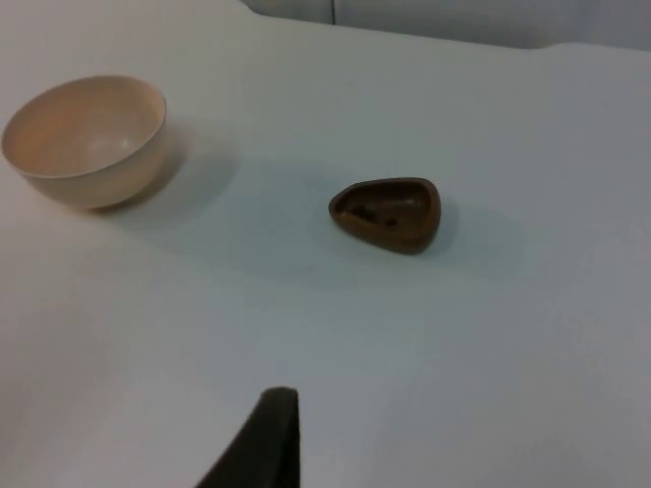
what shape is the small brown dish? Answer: It's roughly a teardrop, narrowing to a rounded point on the left.
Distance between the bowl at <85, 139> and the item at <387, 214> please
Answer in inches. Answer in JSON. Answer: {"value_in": 12.1}
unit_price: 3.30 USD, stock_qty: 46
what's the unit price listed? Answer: 3.30 USD
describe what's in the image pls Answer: A pale pinkish-beige bowl and a small dark brown dish sit on a whitish surface, with a black shape poking in at the bottom edge.
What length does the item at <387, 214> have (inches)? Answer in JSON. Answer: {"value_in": 3.6}
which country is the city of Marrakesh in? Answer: Morocco
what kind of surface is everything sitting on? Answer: a plain, whitish flat surface
